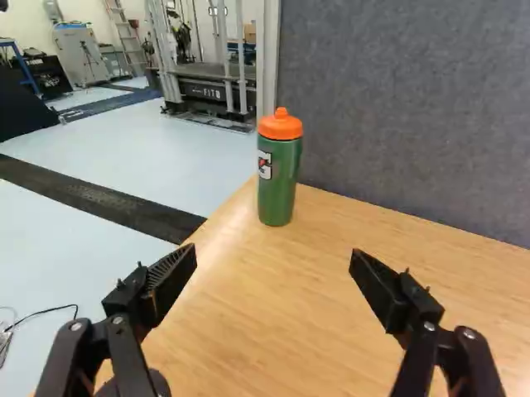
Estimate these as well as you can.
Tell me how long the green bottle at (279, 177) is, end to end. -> ~0.224 metres
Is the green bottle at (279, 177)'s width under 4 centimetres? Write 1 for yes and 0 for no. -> 0
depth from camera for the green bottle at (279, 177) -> ~0.337 metres
